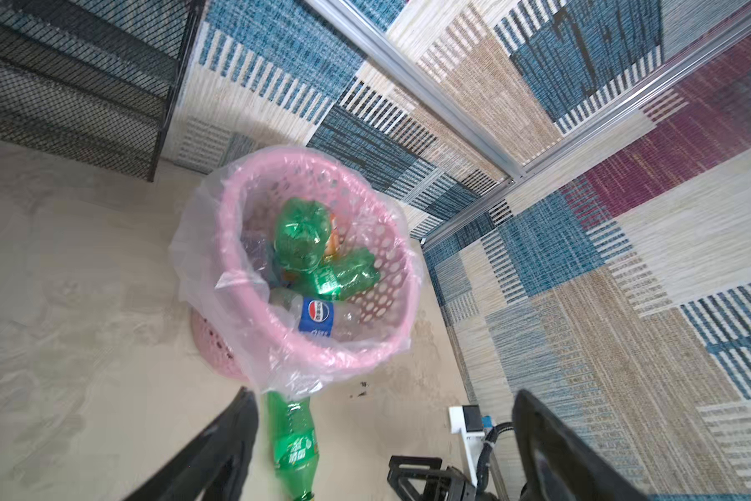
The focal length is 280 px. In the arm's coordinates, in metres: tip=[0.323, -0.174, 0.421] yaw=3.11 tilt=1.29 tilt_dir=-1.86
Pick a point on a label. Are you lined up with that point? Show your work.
Label: at (315, 324)
Spot straight below the gripper: (151, 481)
Gap right in the image ≈ 0.070 m
Gap up in the image ≈ 0.124 m
Image right, in the arm's axes = (cos(yaw), sin(yaw)) = (cos(3.11), sin(3.11)) = (-1.000, 0.032)
Image up, in the arm's axes = (-sin(yaw), cos(yaw)) = (-0.032, -1.000)
Move = gap right * image right + gap up * image up = 0.070 * (-1.000, 0.032) + 0.124 * (-0.032, -1.000) = (-0.074, -0.122) m
Goal = tip + move = (0.323, -0.174) + (-0.074, -0.122) = (0.249, -0.296) m
Length of the move = sqrt((-0.074)^2 + (-0.122)^2) = 0.143 m
Lined up (within 0.02 m)? 0.143 >= 0.02, so no
